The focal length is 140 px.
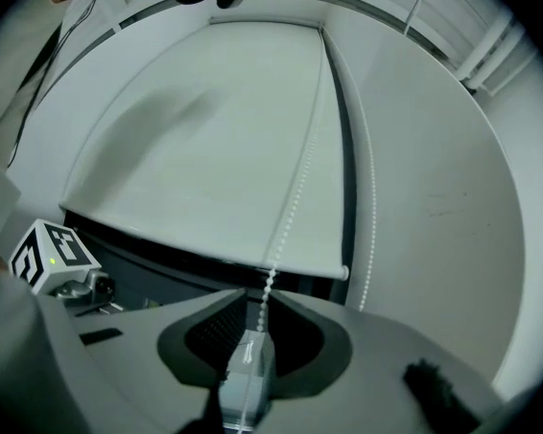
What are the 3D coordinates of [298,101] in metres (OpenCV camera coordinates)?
(0.071, -0.283, 0.297)

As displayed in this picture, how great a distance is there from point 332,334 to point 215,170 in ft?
0.870

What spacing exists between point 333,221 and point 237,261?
0.164 metres

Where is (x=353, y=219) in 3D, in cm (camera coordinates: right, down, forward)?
(14.6, 0.5, 24.2)

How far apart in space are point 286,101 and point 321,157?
17.9 cm

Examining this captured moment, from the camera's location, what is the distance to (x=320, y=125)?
0.921ft

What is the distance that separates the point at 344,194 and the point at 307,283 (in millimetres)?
175

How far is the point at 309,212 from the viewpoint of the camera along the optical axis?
0.759ft

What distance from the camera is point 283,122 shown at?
0.276 m

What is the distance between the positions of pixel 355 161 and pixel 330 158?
5.8 cm

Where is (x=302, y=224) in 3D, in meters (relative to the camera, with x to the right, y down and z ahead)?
(0.049, 0.012, 0.225)

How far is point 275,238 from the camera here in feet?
0.704

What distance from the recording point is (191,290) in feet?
0.757

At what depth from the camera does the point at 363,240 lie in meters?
0.213

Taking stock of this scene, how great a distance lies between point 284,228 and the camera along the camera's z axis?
0.221 m

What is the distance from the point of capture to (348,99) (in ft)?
0.971

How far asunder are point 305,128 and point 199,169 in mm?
230

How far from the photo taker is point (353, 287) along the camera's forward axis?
203 mm
